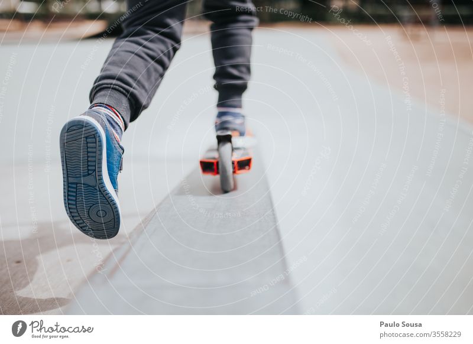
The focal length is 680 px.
[request] How wide should I open the fingers to get around the scooter wheel?
[reply] 28 mm
[request] The scooter wheel length?
[reply] 102 mm
[request] Next: the blue ankle sock at (111, 119) or the scooter wheel, which is closer to the camera?
[reply] The blue ankle sock
[request] How wide does the blue sneaker at (91, 174) measure?
[reply] 91 mm
[request] Along the viewing direction, how far away is the sweatpants cuff at (114, 102)?
[reply] 1161 mm
